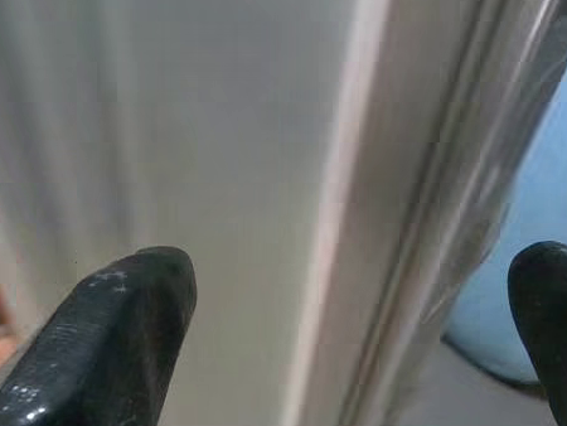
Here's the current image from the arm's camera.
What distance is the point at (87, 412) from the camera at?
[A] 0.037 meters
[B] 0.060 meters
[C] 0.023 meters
[B] 0.060 meters
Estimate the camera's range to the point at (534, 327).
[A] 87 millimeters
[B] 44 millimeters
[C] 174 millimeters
[A] 87 millimeters
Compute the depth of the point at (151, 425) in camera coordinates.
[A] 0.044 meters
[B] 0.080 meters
[B] 0.080 meters
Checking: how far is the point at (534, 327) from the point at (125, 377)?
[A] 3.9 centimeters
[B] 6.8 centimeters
[B] 6.8 centimeters
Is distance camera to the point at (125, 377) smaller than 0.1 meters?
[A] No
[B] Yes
[B] Yes
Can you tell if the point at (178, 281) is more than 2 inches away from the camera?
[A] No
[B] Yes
[B] Yes
